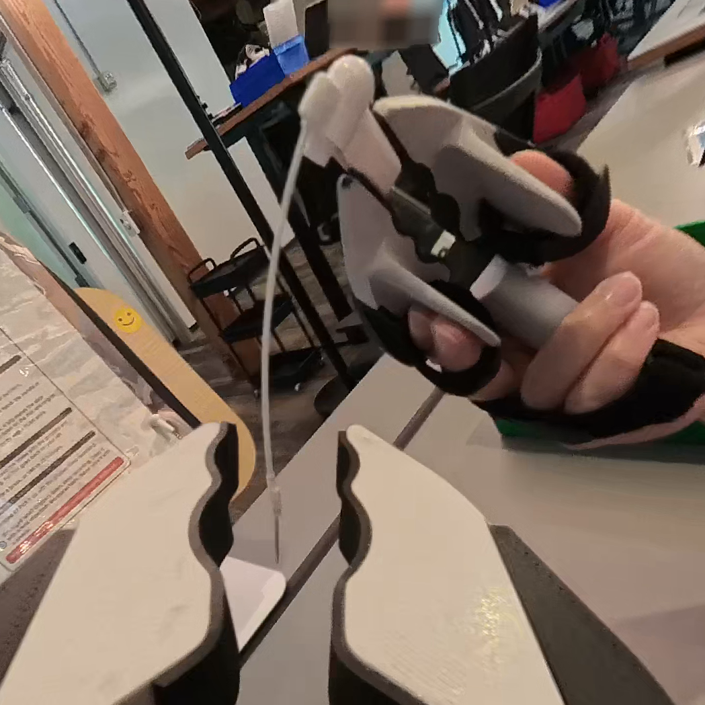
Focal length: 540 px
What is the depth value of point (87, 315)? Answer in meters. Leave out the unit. 0.463
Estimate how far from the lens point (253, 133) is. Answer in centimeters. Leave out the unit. 263.9
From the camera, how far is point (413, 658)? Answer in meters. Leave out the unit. 0.065
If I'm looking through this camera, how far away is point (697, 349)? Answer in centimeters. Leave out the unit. 22.7
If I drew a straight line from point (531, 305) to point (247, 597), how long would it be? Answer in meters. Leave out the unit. 0.438
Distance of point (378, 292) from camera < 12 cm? No
